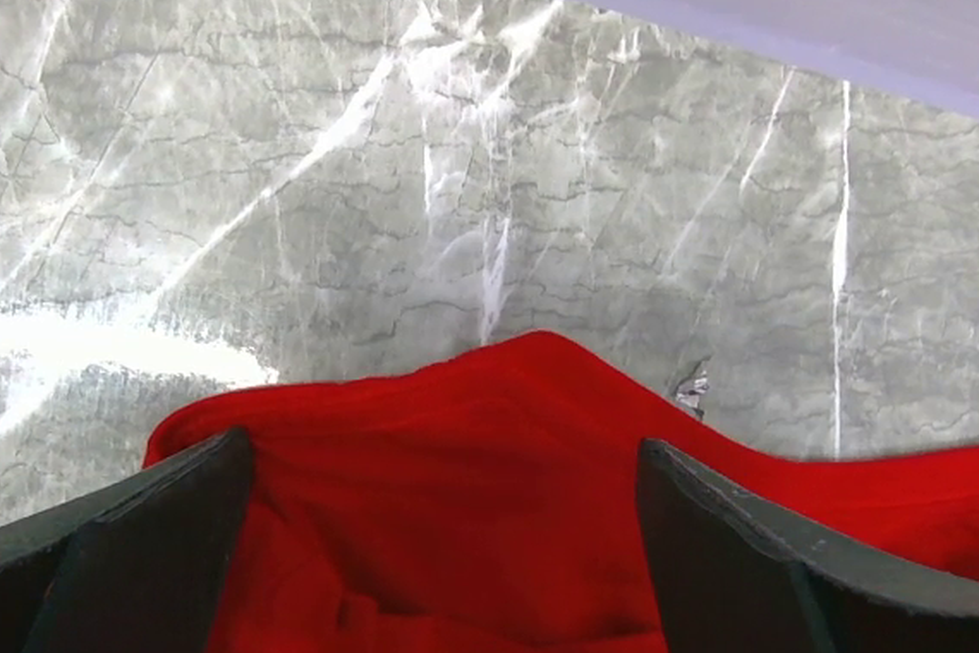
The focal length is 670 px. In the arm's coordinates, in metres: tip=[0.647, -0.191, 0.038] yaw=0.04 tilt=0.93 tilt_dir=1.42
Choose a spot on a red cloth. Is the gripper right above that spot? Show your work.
Red cloth: at (440, 607)
Spot straight below the gripper: (433, 447)
Error right in the image ≈ 0.003 m
Error up in the image ≈ -0.039 m
Image right, in the arm's axes = (cos(yaw), sin(yaw)) = (cos(0.04), sin(0.04)) = (0.999, 0.040)
Image up, in the arm's axes = (-sin(yaw), cos(yaw)) = (-0.040, 0.999)
Move = error right * image right + error up * image up = 0.003 * (0.999, 0.040) + (-0.039) * (-0.040, 0.999) = (0.005, -0.039) m
Target = tip + move = (0.647, -0.191) + (0.005, -0.039) = (0.652, -0.230) m
Distance to move = sqrt(0.005^2 + (-0.039)^2) = 0.039 m
Lined up (within 0.02 m)? 0.039 >= 0.02, so no
